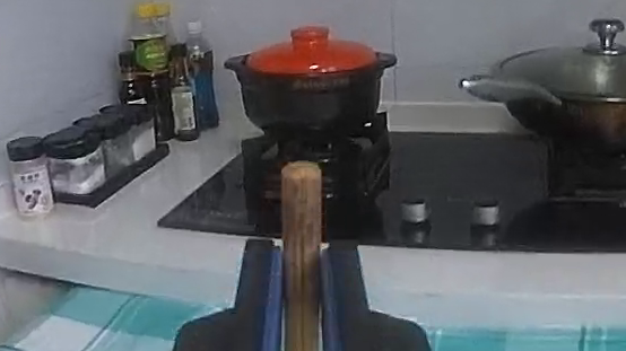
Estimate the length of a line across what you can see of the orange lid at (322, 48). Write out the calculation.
Real size ≈ 16.8 cm
Endpoints: (251, 53), (368, 46)
Size in the image = √((368 - 251)² + (53 - 46)²) = 117 px
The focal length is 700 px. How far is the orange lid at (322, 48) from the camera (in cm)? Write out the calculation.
Distance from the camera = focal length × real size / size in the image = 700 × 16.8 / 117 = 100.5 cm
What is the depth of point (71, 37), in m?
1.106
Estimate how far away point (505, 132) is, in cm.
115.5
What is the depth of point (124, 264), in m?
0.798
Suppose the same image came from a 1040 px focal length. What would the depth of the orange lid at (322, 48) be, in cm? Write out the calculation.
Distance from the camera = focal length × real size / size in the image = 1040 × 16.8 / 117 = 149.3 cm
